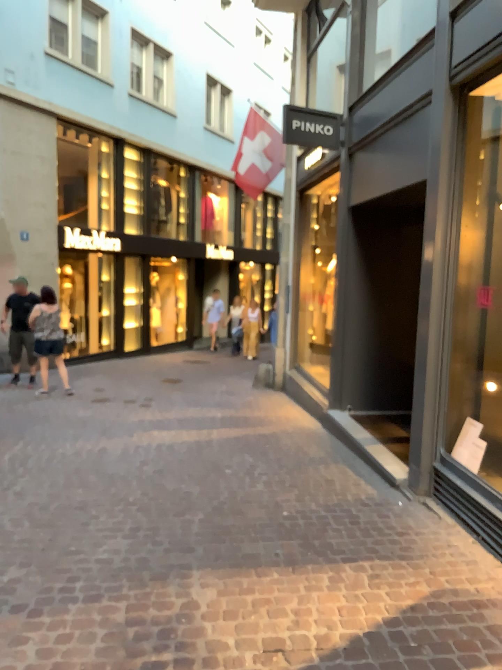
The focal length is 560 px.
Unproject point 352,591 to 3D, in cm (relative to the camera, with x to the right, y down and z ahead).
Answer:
(48, 122, 261)

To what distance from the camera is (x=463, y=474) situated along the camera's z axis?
3.61 meters

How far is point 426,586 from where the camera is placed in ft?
8.77

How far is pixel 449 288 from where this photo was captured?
3855mm

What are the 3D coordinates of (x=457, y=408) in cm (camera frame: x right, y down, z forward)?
(146, 57, 398)

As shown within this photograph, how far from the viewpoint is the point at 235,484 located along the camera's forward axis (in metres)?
4.23

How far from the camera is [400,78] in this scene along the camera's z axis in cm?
470

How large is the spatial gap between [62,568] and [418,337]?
2.72 metres

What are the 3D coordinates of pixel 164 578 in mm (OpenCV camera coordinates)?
(-413, 1214, 2734)

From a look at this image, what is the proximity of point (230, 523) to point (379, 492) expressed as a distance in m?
1.21

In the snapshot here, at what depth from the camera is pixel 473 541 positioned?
3.22 meters

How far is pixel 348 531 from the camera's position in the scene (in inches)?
131

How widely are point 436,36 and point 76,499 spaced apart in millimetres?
3968

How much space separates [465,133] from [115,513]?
3.38m

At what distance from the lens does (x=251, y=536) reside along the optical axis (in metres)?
3.26

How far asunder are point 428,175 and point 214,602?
3.03 meters

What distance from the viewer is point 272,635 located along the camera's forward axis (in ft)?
7.42
